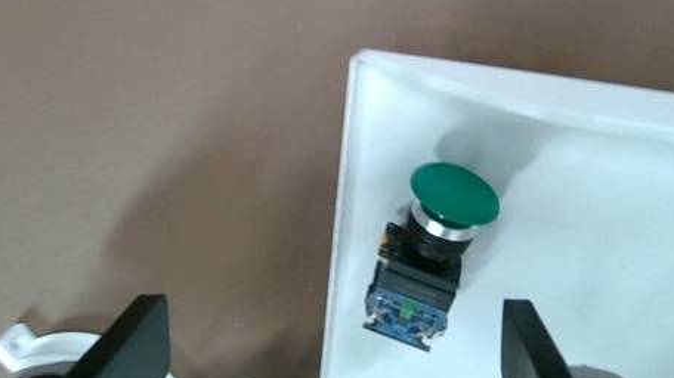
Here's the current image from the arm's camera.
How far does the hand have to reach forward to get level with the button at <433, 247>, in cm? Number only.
7.1

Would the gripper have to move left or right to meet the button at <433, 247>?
right

